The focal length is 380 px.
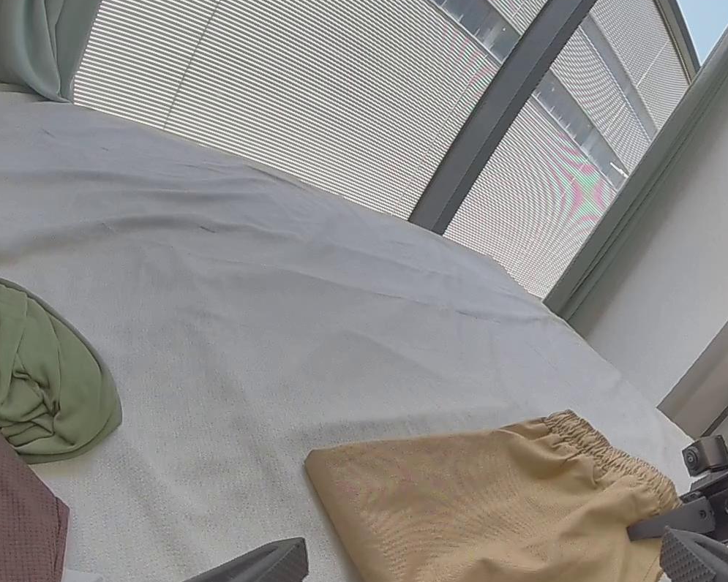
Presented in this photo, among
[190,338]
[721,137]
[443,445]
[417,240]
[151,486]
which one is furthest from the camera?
[721,137]

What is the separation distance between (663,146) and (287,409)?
7.297ft

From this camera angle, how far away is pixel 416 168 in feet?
4.892

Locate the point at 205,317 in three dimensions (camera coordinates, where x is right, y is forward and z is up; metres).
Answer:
(-0.161, 0.388, -0.023)

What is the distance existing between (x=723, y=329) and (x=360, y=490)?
2074mm

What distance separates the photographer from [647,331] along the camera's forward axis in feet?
5.333

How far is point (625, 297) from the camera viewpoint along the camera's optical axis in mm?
1751

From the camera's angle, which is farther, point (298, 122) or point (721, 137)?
point (721, 137)

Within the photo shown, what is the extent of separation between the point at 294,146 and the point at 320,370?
103.3cm

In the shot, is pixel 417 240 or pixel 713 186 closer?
pixel 417 240

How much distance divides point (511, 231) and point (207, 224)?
1484 millimetres

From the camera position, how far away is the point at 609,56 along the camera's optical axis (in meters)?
1.384

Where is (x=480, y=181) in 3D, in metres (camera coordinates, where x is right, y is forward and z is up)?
(0.461, 1.517, 0.465)

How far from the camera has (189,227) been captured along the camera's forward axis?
545 mm

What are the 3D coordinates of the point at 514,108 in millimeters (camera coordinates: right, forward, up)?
(537, 1336, 725)

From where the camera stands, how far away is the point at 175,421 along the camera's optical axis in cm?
26.7

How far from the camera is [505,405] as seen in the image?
0.489m

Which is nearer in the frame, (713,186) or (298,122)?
(298,122)

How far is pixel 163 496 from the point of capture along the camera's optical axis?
213mm

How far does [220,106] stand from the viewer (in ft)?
3.562

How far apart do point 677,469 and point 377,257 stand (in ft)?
2.559

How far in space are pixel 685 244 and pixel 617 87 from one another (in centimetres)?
89.4

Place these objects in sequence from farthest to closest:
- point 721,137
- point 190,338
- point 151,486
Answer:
point 721,137
point 190,338
point 151,486
